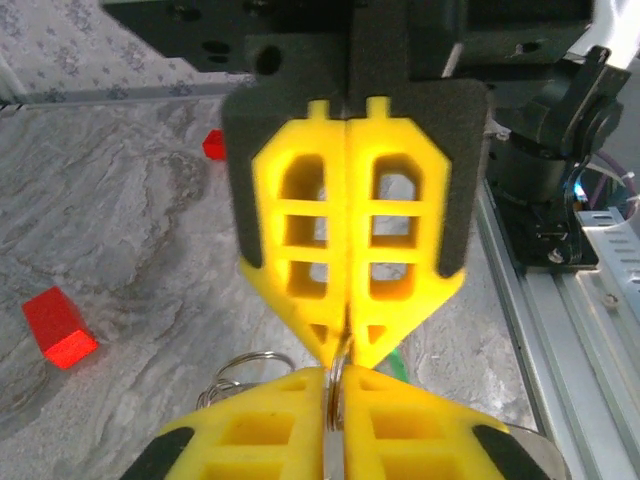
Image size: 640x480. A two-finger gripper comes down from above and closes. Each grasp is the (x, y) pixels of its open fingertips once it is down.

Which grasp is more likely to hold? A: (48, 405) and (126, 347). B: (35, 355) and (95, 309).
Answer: B

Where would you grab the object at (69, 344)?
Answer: [[34, 351], [97, 311]]

